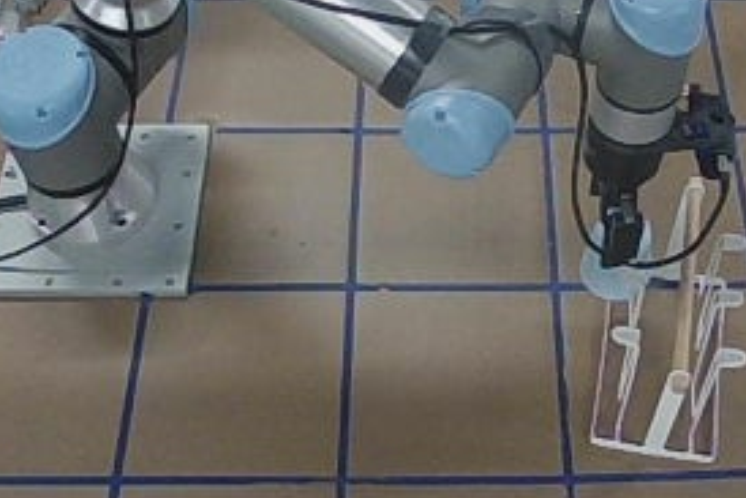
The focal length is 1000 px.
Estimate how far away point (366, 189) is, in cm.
125.4
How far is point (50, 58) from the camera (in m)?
1.034
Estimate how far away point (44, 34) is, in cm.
104.6
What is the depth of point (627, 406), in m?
1.099
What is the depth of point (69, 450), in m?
1.082
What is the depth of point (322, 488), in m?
1.055
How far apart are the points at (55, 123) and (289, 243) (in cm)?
29.9
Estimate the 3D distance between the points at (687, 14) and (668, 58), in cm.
4.0
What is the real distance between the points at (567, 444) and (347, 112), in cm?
53.2
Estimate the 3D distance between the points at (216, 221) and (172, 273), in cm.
9.0
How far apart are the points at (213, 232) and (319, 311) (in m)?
0.177
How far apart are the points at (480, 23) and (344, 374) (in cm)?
47.2
